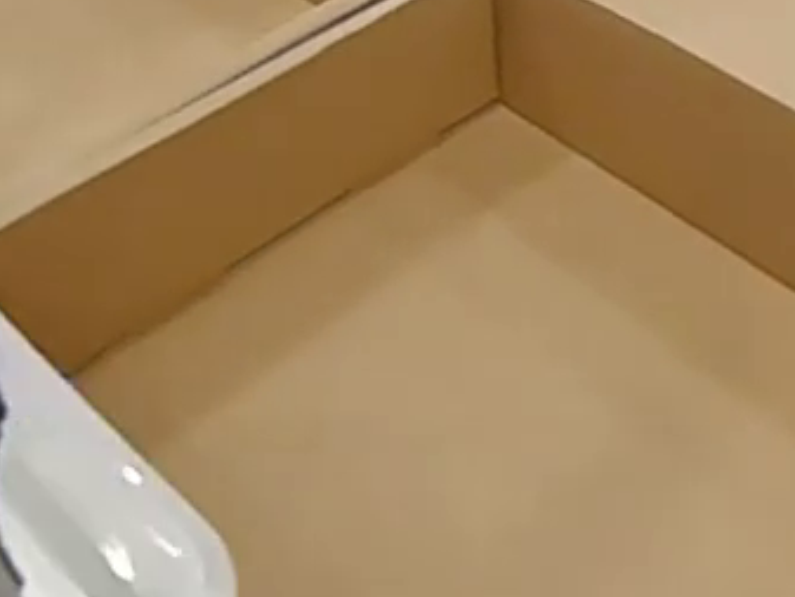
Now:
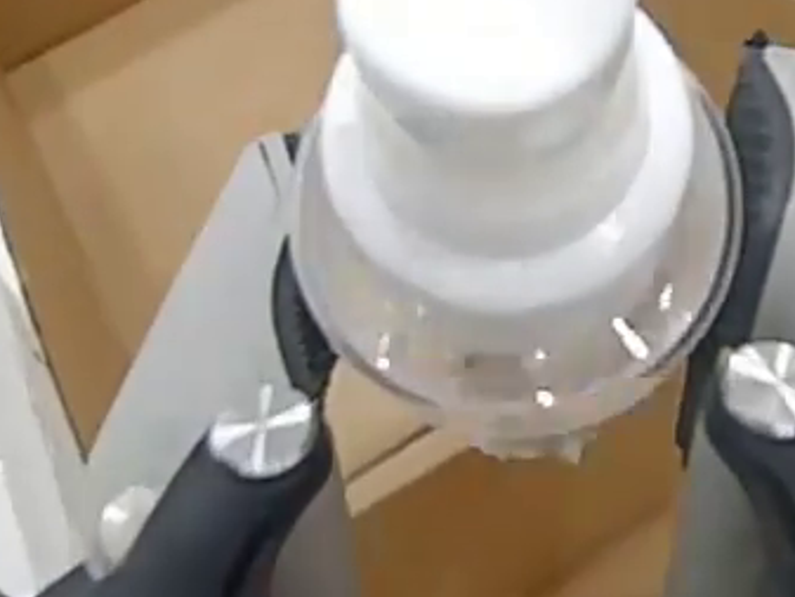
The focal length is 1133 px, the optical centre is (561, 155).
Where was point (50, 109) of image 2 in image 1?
out of view
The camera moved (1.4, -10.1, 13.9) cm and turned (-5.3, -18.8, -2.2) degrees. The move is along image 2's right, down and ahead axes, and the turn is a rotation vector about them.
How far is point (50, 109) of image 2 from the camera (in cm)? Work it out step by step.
In image 1: out of view, so can't triangulate
Depth: about 45.2 cm
